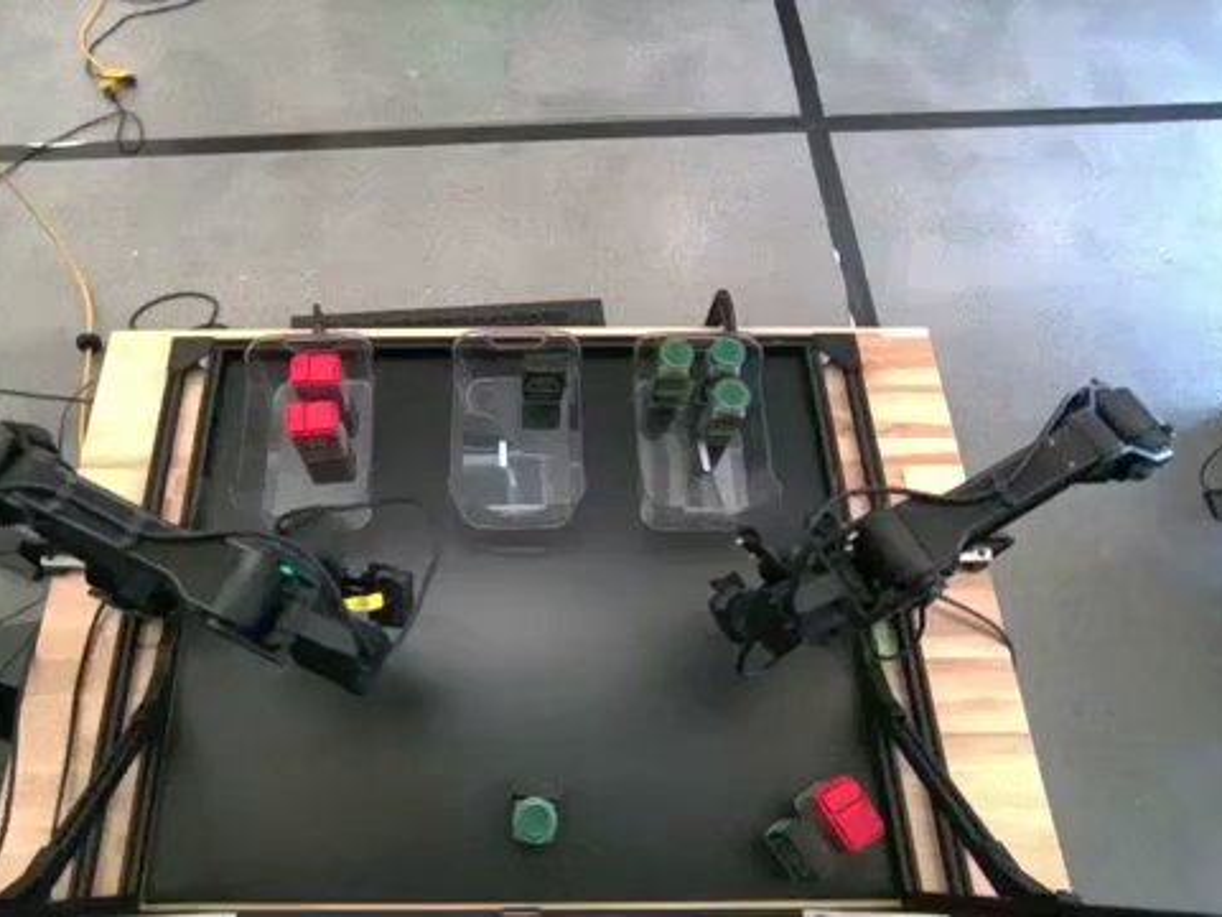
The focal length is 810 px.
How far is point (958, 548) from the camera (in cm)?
67.6
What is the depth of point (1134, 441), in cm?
71.5
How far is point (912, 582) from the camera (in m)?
0.675
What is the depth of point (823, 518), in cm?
86.6
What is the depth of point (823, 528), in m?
0.862
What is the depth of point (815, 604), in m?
0.704
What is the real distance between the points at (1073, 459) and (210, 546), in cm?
71.5
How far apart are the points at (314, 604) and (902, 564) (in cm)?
49.9
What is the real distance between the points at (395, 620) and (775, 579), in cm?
38.8
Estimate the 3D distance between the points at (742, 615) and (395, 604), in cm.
34.7
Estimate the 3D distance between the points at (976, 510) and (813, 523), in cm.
19.5
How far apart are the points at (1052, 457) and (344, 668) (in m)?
0.620
